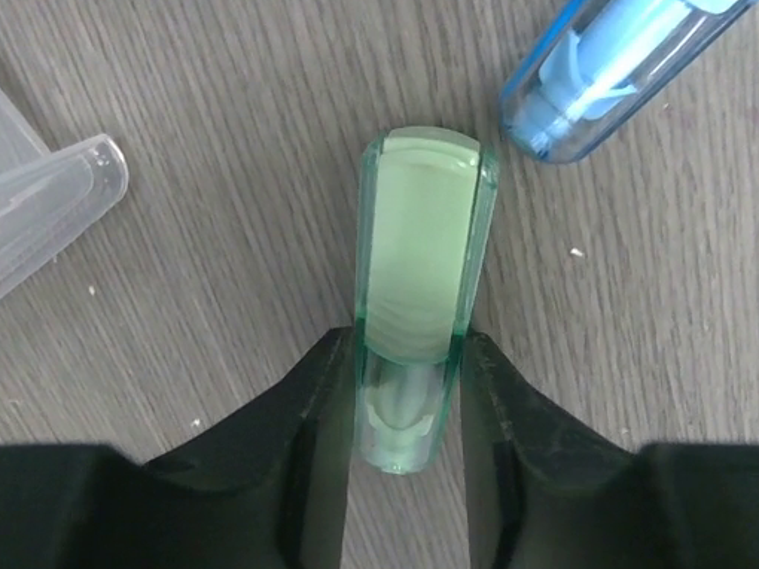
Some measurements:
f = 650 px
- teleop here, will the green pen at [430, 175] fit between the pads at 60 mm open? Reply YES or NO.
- YES
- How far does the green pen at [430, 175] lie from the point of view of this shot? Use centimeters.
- 12.0 cm
